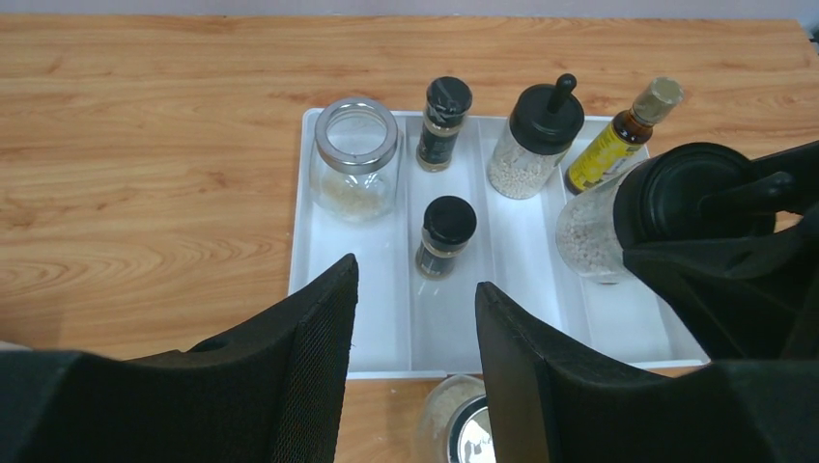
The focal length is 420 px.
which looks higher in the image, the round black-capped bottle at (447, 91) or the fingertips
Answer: the round black-capped bottle at (447, 91)
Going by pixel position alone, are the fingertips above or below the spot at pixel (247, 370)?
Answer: above
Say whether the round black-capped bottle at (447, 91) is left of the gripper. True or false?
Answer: false
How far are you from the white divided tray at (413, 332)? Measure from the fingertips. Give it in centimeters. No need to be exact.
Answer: 25 cm
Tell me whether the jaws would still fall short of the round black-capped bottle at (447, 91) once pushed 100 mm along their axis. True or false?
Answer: true
